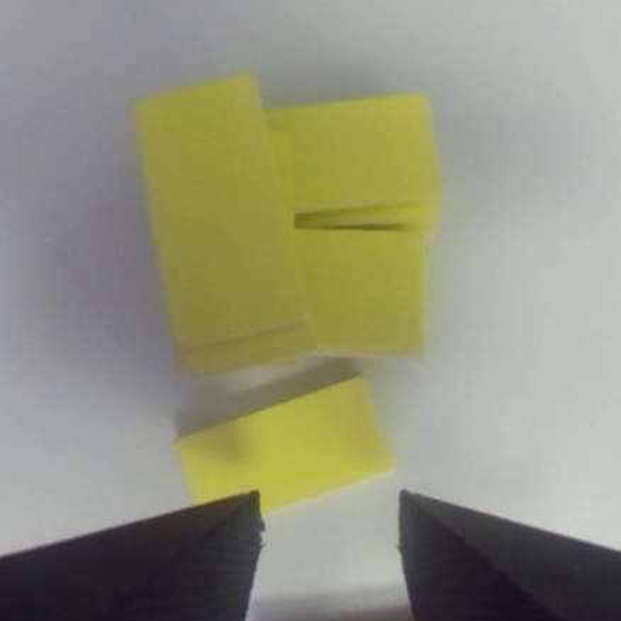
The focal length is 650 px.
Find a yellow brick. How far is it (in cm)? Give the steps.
Position in the image: (302, 450)
Opposite edges: (191, 487), (377, 422)
Size in the image = sqrt((377 - 191)**2 + (487 - 422)**2) = 197 px
True size ~ 4.1 cm
Distance from the camera = focal length * true size / size in the image = 650 * 4.1 / 197 = 13.5 cm
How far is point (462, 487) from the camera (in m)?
0.14
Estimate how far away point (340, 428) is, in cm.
13.1
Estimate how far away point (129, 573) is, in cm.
7.4
